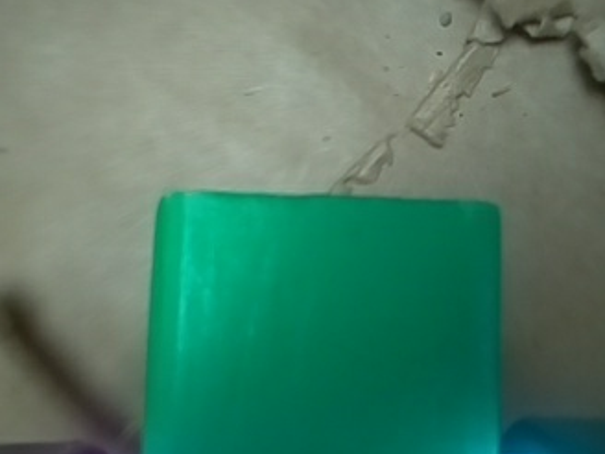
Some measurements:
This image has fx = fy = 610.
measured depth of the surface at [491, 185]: 11.0 centimeters
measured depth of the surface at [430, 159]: 11.0 centimeters
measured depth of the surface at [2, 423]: 10.5 centimeters
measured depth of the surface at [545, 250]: 11.0 centimeters
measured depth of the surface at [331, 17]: 11.0 centimeters
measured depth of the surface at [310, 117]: 11.0 centimeters
